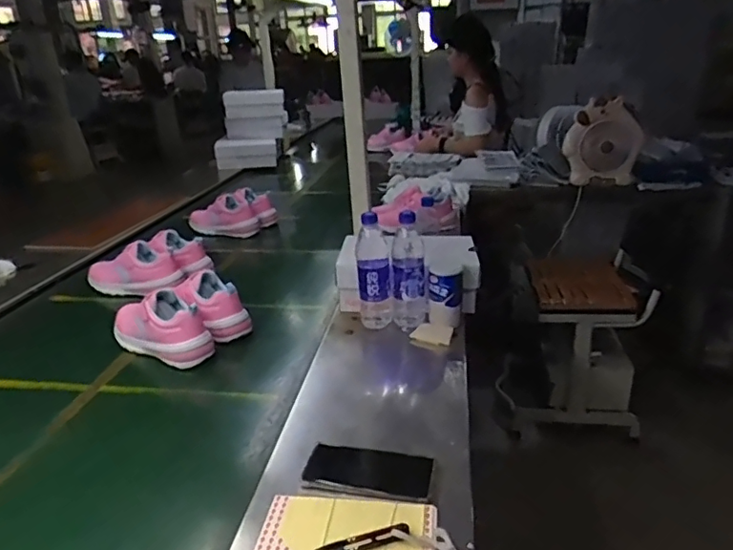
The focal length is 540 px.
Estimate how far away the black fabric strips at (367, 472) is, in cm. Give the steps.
Edge pixels: (305, 464), (431, 480)
True span parallel to the image plane ≈ 15.9 cm
Apparent span = √((431 − 305)² + (480 − 464)²) = 127 px
Depth = focal length × true span ÷ apparent span = 540 × 15.9 ÷ 127 = 67.6 cm
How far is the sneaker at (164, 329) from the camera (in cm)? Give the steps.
Edge pixels: (113, 332), (210, 333)
True span parallel to the image plane ≈ 18.9 cm
Apparent span = √((210 − 113)² + (333 − 332)²) = 97 px
Depth = focal length × true span ÷ apparent span = 540 × 18.9 ÷ 97 = 105.2 cm
